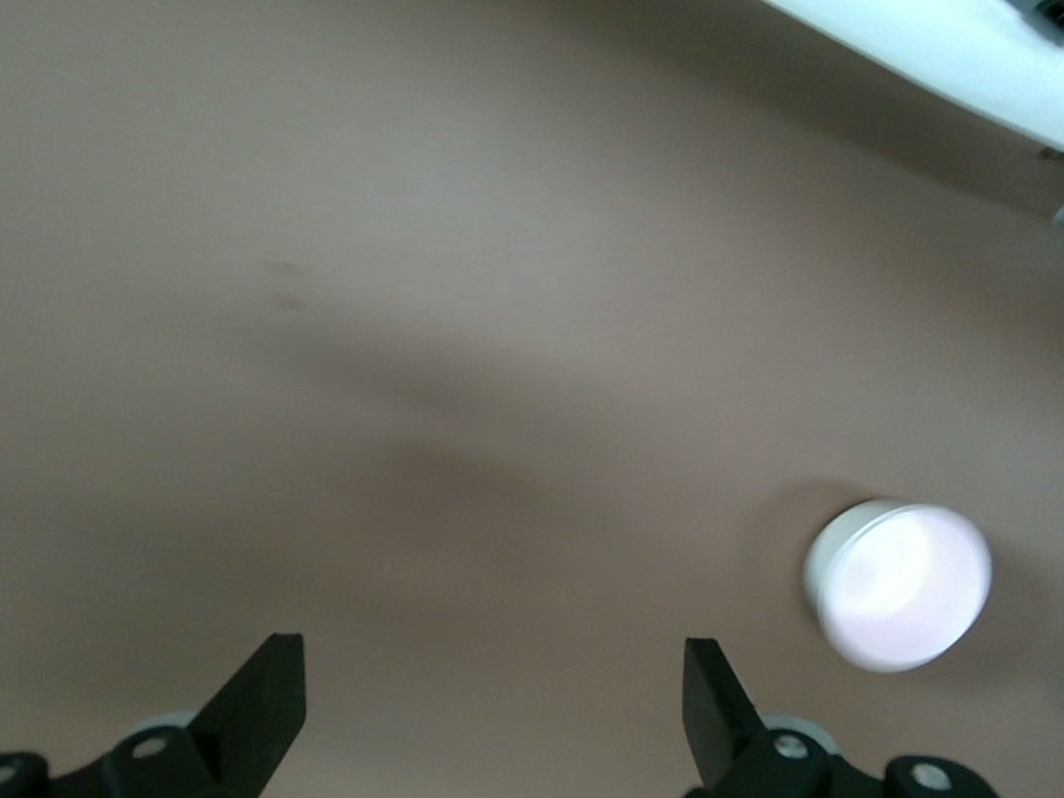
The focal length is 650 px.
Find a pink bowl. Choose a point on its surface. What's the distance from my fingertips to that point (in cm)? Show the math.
Where the fingertips would meet: at (496, 649), depth ≈ 16.4 cm
Pink bowl: at (906, 586), depth ≈ 49.3 cm
Ahead = object depth - fingertip depth = 49.3 - 16.4 = 32.9 cm
Right of the fingertips ≈ 29.6 cm
Down from the fingertips ≈ 7.7 cm
Distance = sqrt(ahead^2 + right^2 + down^2) = sqrt(32.9^2 + 29.6^2 + 7.7^2) = 44.9 cm
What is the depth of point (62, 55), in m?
0.37
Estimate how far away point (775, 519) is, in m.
0.49
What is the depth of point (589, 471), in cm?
46.5
